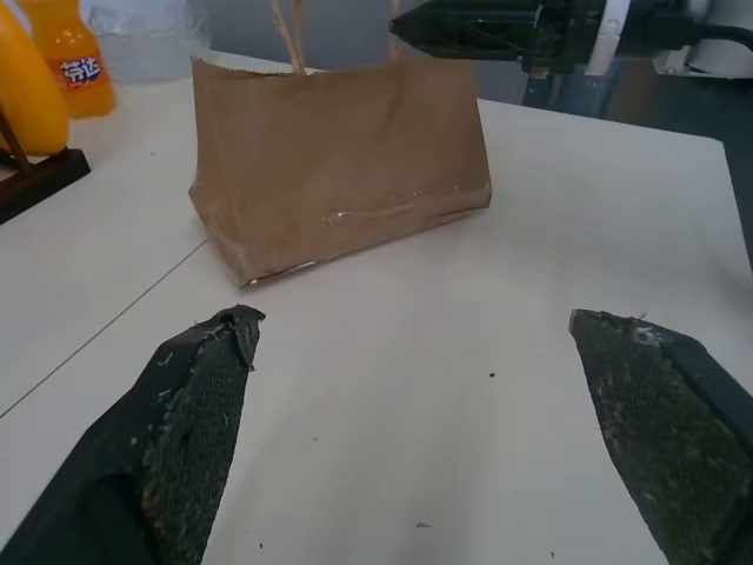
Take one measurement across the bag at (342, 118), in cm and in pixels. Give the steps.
Actual size ≈ 19.5 cm
Edge pixels: (197, 164), (473, 78)
Size in pixels = √((473 − 197)² + (164 − 78)²) = 289 px
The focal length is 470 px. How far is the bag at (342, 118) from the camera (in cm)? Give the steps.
Depth = focal length × actual size / size in pixels = 470 × 19.5 / 289 = 31.7 cm
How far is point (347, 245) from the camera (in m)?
0.329
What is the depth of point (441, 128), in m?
0.332
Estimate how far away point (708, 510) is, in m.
0.063
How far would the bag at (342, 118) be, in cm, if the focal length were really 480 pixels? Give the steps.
Depth = focal length × actual size / size in pixels = 480 × 19.5 / 289 = 32.4 cm
